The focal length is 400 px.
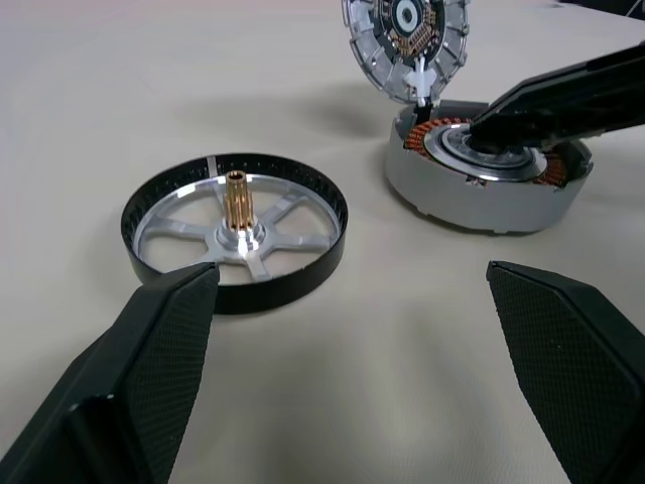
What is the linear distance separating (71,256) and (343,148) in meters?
0.152

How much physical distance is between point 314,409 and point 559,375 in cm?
6.6

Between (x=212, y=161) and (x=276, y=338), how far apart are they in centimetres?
9.4

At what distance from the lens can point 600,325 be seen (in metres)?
0.066

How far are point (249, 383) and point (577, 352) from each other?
87 millimetres

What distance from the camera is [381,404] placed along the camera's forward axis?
11.8cm

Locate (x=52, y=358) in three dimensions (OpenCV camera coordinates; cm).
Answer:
(-8.3, 3.5, 12.2)

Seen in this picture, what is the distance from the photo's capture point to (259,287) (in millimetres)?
131

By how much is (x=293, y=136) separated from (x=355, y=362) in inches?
6.35

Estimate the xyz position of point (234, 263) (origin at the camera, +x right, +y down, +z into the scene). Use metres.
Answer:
(-0.034, 0.007, 0.156)

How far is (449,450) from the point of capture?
109mm

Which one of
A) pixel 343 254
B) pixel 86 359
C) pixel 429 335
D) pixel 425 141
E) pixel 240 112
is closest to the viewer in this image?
pixel 86 359

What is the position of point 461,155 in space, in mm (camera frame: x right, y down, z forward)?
(66, -43, 188)

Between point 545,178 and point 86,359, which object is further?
point 545,178

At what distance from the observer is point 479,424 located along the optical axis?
115mm

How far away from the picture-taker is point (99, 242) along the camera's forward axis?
6.46 inches

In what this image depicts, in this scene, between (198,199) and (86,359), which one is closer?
(86,359)

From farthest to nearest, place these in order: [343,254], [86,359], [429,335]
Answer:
[343,254]
[429,335]
[86,359]

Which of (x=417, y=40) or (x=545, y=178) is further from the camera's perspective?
(x=417, y=40)

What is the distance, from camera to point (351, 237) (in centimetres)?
17.6

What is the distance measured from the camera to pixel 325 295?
0.149m

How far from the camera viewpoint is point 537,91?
17.4cm

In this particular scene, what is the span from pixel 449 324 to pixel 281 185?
9.8cm
